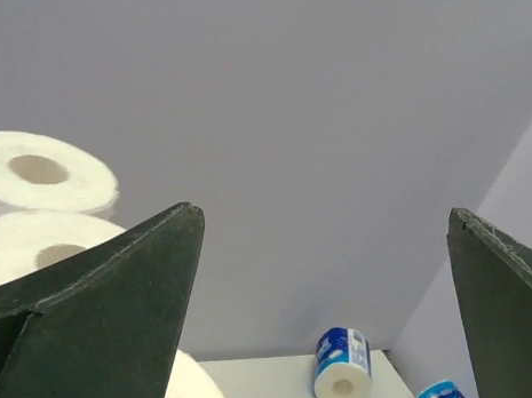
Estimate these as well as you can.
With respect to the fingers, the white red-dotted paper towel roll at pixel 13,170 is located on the left.
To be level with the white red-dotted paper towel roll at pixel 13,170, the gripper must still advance 13.2 centimetres.
